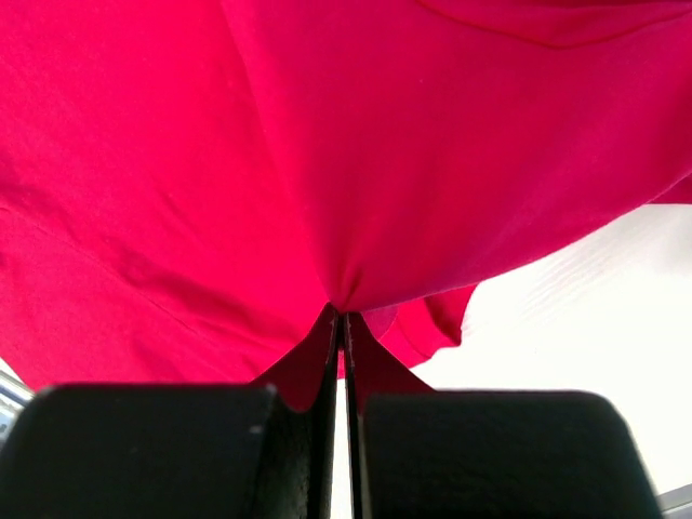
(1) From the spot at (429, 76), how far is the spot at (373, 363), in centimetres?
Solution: 13 cm
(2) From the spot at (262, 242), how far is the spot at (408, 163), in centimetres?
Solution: 10 cm
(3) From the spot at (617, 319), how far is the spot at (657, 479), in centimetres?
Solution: 15 cm
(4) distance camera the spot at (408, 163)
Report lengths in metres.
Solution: 0.19 m
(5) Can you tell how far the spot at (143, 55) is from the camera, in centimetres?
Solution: 20 cm
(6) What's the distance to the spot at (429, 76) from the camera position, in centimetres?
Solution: 18 cm
